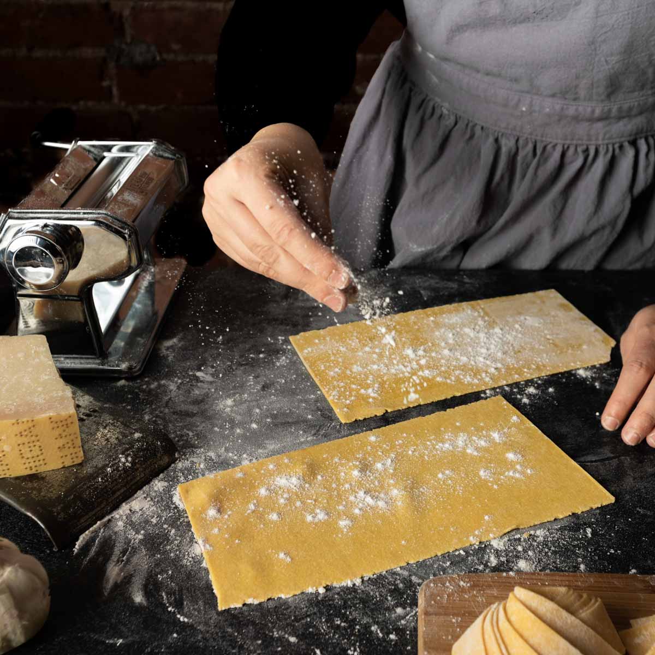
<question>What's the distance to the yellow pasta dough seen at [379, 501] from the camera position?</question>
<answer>Roughly 68.4 cm</answer>
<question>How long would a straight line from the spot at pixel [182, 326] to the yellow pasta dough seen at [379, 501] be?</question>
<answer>Roughly 25.8 cm</answer>
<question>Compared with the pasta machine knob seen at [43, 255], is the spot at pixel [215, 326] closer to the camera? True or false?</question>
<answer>False</answer>
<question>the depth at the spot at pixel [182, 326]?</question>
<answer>Roughly 85.2 cm</answer>
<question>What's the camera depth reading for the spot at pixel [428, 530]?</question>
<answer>Roughly 66.6 cm</answer>
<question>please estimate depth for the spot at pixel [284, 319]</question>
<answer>Roughly 86.9 cm</answer>
